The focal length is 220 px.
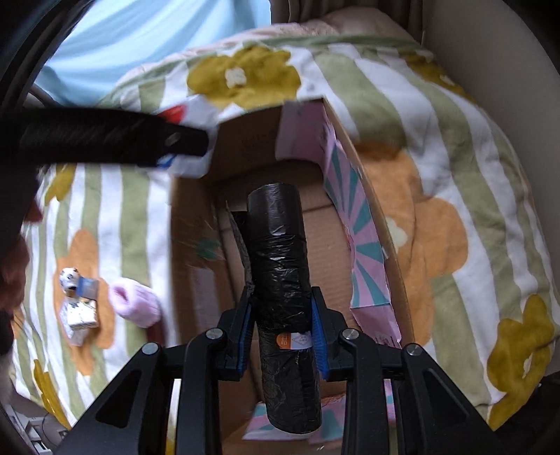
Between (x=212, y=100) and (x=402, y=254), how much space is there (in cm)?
36.1

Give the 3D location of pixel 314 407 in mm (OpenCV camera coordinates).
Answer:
(18, 89, 85)

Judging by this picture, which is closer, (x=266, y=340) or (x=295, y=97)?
(x=266, y=340)

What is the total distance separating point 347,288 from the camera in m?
0.22

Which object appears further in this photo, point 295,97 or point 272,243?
point 295,97

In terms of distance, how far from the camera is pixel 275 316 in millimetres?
96

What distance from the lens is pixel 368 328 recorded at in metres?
0.16

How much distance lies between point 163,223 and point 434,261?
14.17 inches

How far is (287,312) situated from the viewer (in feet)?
0.31

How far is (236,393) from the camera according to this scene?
16.0cm

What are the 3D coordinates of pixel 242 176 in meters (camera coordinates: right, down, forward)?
(-0.050, -0.081, 0.274)

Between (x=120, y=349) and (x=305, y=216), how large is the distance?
1.098ft

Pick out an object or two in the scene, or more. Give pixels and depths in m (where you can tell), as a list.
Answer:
- pink fuzzy sock (137, 305): 0.205 m
- floss box (199, 119)

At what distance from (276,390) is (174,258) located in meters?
0.13

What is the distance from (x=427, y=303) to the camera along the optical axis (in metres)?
0.20

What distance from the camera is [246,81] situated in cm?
30.5

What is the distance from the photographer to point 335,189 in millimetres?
220
